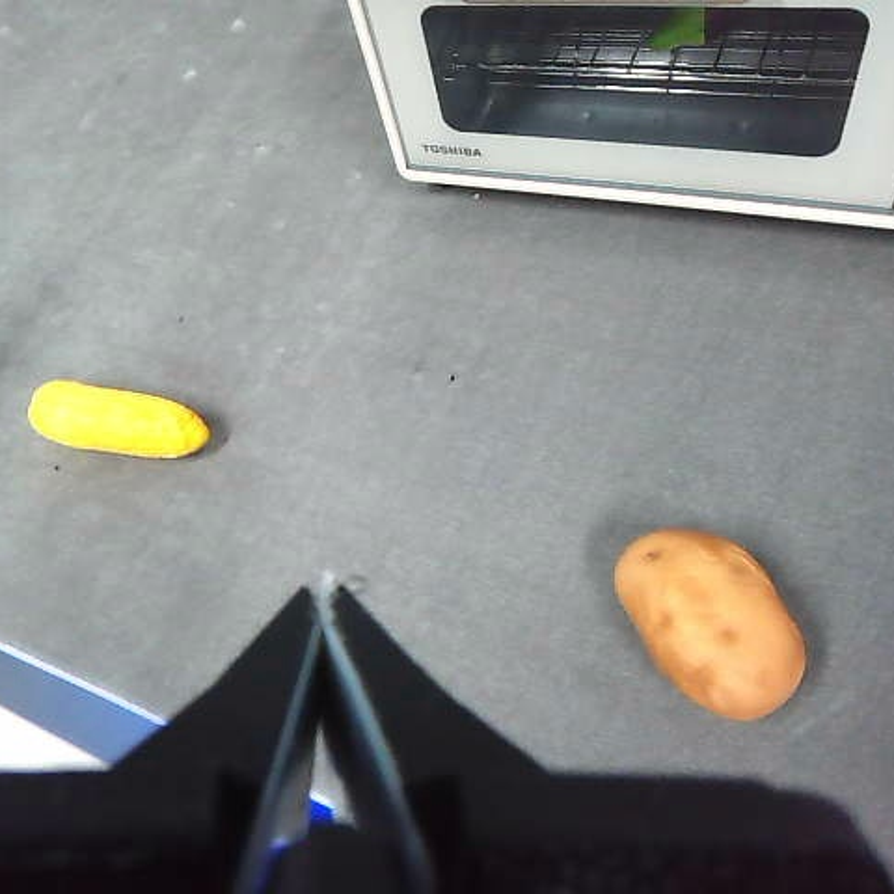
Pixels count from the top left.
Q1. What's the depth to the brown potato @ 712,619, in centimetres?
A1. about 36.0 cm

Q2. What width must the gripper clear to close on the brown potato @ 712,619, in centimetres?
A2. about 6.1 cm

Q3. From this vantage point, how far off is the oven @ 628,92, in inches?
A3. about 20.4 in

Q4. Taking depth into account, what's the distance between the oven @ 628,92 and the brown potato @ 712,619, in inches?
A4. about 13.1 in

